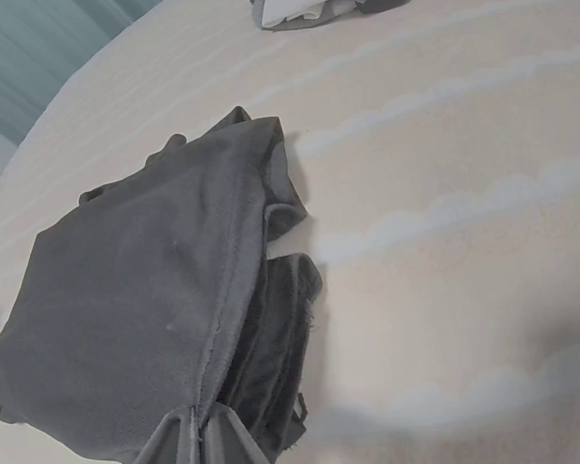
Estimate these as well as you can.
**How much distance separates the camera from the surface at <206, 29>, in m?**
0.418 m or so.

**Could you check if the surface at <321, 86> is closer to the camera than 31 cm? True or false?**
true

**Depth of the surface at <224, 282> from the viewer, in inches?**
Its depth is about 5.0 in.

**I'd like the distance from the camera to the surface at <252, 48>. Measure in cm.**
About 30.0 cm.

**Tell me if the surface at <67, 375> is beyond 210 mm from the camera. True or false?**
false

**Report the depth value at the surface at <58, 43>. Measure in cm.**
That's 121.2 cm.

